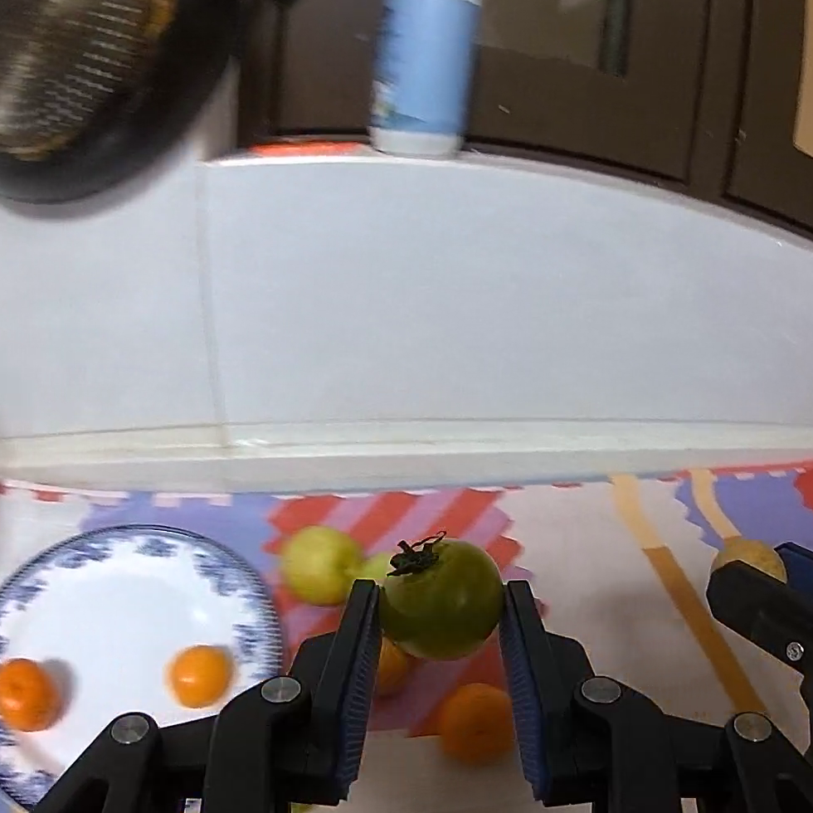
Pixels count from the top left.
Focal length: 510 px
Keeping the blue-rimmed white plate located at 114,591 where it is, which way must the blue pump bottle be moved to reach it, right or left?
Answer:
Left
Is the green tomato located at 443,601 less than 0.4 inches wide? (Y/N)
Answer:
N
Which is it in the photo: is the blue-rimmed white plate located at 114,591 to the left or to the right of the green tomato located at 443,601?
Answer:
Left
